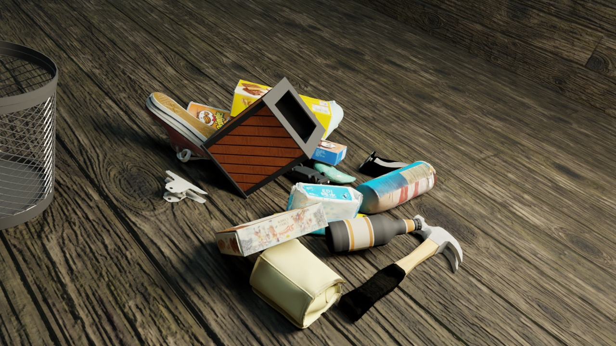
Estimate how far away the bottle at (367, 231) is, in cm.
82.7
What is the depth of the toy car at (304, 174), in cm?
98.6
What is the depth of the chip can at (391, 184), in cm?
100.7
